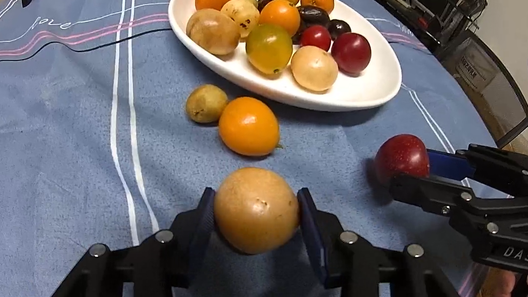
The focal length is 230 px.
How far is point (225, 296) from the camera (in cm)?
9.7
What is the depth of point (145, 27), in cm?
20.0
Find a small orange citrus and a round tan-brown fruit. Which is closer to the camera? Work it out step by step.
Small orange citrus: pixel (249, 126), depth: about 13.0 cm
Round tan-brown fruit: pixel (256, 209), depth: about 9.9 cm
Depths: 9.9 < 13.0
Closer to the camera: round tan-brown fruit
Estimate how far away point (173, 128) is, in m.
0.15
